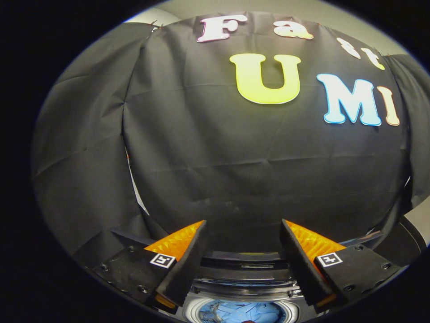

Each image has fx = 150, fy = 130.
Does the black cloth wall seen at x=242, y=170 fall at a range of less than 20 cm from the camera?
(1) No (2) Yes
1
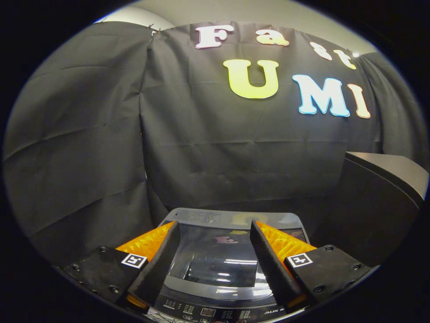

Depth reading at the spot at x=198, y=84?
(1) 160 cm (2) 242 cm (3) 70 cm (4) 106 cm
3
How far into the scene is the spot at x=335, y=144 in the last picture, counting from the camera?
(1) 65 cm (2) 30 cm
1
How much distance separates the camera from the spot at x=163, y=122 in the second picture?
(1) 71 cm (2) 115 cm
1
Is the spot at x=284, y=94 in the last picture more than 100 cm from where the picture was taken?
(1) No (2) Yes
1
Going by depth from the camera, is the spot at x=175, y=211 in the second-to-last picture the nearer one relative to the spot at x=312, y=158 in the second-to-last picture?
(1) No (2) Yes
1
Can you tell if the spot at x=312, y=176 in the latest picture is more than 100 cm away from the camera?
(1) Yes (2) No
2
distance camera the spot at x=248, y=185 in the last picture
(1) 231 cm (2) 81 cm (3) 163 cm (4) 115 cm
2
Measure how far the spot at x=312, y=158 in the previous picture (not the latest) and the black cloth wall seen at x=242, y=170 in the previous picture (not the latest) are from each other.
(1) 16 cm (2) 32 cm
2
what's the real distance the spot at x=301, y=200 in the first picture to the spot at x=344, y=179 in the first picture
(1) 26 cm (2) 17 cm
1
